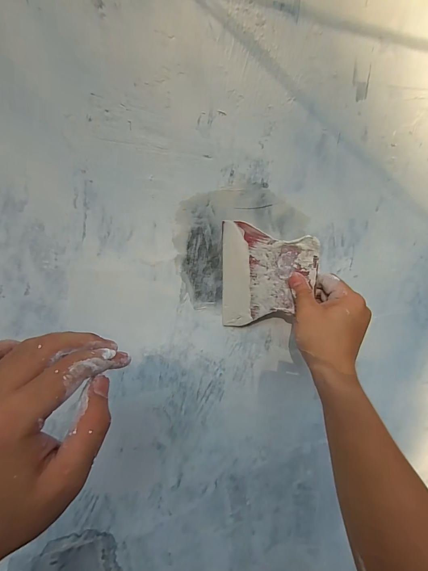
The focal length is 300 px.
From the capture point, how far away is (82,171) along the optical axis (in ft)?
0.932

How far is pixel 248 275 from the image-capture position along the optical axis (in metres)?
0.344

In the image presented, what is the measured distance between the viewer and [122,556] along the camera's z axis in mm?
416

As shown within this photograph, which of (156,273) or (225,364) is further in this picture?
(225,364)

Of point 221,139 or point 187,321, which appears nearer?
point 221,139

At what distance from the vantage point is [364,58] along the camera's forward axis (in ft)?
1.096

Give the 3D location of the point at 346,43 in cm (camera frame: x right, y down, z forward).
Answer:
(14.2, -26.0, 32.4)

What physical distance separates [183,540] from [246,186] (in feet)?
1.644

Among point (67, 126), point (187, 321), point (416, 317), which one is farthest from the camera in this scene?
point (416, 317)

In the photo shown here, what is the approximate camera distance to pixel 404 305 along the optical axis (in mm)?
440

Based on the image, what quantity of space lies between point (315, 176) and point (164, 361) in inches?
11.03

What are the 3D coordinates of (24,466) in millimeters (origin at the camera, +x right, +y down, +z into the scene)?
(-87, 83, 138)

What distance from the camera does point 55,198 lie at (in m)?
0.283

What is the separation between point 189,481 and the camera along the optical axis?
0.415 metres

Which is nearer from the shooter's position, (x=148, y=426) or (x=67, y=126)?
(x=67, y=126)

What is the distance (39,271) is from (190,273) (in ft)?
0.493

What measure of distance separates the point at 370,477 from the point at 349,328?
0.401 feet

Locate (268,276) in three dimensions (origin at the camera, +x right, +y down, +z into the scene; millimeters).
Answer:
(62, -10, 341)

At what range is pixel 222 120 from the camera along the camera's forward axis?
30.9 cm

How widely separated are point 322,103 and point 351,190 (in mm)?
105

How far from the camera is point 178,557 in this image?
44.6cm

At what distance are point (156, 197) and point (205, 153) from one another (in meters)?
0.068

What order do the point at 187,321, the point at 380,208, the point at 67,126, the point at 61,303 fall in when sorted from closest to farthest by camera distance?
the point at 67,126 < the point at 61,303 < the point at 187,321 < the point at 380,208
